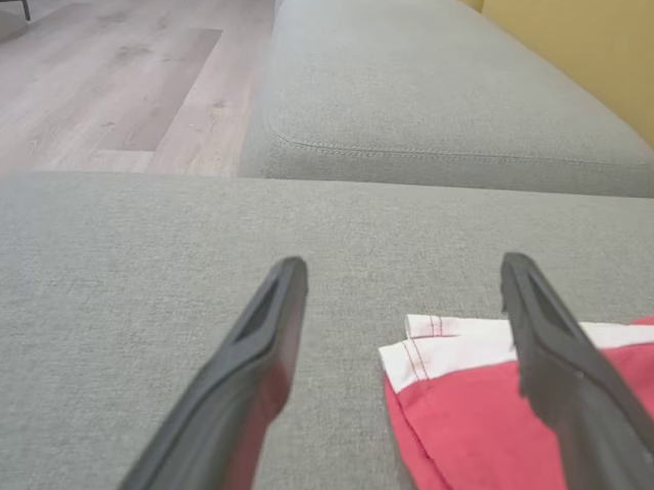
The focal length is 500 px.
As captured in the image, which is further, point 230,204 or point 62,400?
point 230,204

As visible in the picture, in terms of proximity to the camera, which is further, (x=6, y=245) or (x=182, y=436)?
(x=6, y=245)

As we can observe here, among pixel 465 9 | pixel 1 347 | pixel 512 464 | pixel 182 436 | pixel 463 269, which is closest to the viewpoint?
pixel 182 436

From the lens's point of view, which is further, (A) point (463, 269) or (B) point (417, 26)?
(B) point (417, 26)

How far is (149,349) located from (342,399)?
0.328ft

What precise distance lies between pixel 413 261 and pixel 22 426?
21.7 cm

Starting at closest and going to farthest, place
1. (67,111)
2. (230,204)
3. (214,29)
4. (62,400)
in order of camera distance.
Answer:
(62,400), (230,204), (67,111), (214,29)

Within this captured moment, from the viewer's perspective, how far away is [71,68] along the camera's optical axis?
169.4 centimetres

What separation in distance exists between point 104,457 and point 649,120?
805 mm

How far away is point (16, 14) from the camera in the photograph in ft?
7.179

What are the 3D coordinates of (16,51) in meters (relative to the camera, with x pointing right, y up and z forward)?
(-1.043, 0.659, 1.797)

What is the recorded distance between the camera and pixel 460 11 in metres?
1.202

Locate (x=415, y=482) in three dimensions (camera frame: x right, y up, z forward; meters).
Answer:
(0.037, -0.098, 0.204)

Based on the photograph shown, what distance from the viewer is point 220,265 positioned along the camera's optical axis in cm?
31.8

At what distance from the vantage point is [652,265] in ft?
1.061

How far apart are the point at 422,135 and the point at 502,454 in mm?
452

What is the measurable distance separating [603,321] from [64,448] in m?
0.276

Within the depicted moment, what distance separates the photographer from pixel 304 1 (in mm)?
1159

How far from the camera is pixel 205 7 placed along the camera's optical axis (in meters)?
2.577

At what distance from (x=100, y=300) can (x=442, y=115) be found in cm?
46.0

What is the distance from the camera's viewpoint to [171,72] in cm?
172.6

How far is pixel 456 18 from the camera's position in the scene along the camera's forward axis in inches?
42.15

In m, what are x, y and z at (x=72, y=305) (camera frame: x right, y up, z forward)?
(-0.136, -0.032, 0.291)
